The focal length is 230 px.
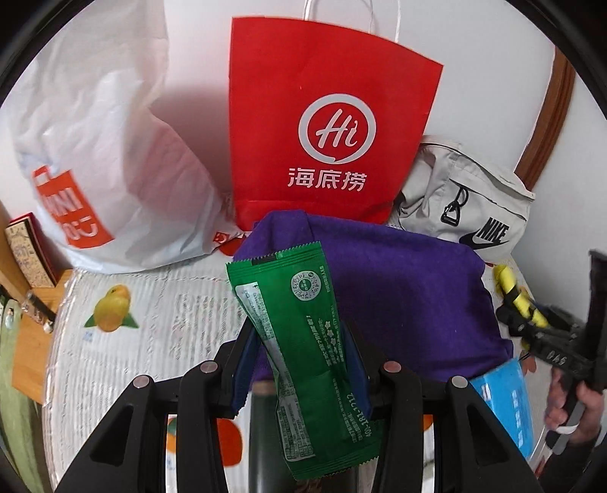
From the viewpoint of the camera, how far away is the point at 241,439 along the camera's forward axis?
0.535 ft

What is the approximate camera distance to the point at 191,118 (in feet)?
0.837

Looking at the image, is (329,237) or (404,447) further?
(329,237)

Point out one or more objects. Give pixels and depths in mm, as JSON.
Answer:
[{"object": "purple cloth", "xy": [410, 296], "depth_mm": 284}, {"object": "green snack sachet", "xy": [300, 357], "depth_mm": 103}, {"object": "fruit-printed desk", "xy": [159, 300], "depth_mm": 235}]

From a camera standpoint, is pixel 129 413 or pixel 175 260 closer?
pixel 129 413

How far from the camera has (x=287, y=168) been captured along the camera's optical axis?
25.0 centimetres

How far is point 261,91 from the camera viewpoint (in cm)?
17.4

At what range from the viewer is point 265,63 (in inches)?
5.96

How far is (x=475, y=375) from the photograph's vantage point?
185 mm

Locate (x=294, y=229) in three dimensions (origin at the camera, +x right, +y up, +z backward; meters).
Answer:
(-0.006, 0.043, -0.291)

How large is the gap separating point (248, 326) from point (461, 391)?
0.095 metres

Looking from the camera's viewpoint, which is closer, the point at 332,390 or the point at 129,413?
the point at 129,413

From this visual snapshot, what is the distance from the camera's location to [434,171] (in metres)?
0.276

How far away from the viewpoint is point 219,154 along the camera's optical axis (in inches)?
10.10

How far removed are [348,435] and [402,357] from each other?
174mm

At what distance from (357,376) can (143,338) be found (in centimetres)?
23.0

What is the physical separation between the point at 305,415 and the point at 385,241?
27.3 centimetres

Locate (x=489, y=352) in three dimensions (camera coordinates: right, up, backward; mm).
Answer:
(246, -115, -212)
